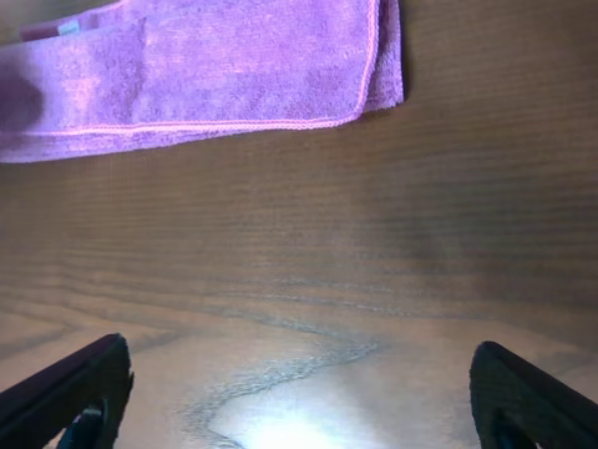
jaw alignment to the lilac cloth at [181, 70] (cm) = left by 7, up by 5
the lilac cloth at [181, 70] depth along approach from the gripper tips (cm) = 20
